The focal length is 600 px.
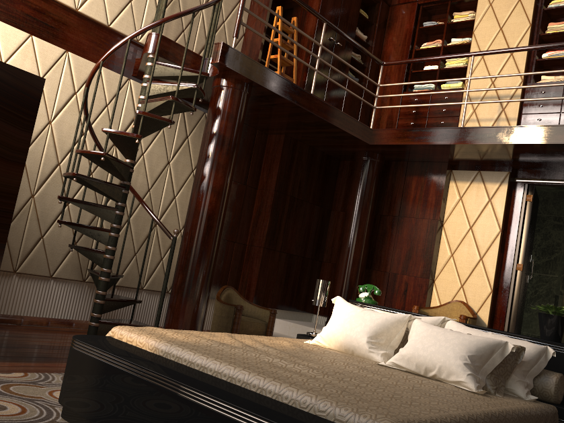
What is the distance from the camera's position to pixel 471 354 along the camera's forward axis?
2.84m

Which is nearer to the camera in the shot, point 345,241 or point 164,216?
point 164,216

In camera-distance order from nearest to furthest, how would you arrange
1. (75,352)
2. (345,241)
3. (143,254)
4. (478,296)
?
(75,352), (143,254), (478,296), (345,241)

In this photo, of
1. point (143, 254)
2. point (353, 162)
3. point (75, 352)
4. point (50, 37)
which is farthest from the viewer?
point (353, 162)

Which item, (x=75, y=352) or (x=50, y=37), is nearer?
(x=75, y=352)

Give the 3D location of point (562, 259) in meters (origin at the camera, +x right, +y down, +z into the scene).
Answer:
(3.23, 0.55, 7.01)

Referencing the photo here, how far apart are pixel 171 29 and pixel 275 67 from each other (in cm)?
122

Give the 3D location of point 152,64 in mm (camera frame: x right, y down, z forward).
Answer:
(-993, -1133, 4537)

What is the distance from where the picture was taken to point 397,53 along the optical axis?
7059mm

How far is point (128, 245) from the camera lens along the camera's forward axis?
5182 mm

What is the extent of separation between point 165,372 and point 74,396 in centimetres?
49

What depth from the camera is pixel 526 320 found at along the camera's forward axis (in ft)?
23.2

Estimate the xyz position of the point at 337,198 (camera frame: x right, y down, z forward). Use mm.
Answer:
(651, -150, 7007)

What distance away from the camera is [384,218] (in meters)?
6.56

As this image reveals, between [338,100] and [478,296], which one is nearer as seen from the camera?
[478,296]

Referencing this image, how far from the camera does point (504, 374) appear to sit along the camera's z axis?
9.65 feet

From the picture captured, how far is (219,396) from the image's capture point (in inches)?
73.7

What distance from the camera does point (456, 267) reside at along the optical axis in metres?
6.04

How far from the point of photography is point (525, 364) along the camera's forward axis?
3.06 m

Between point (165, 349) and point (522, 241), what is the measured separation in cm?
445

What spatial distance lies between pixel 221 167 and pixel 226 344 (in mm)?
2286

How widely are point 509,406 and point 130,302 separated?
3.00m

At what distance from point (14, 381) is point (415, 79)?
5.63 m
